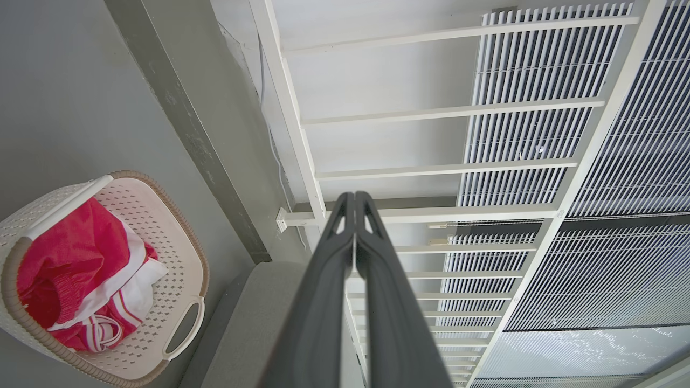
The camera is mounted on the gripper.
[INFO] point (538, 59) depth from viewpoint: 68.6 cm
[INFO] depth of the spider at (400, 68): Spider not visible
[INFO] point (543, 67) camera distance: 69.3 cm
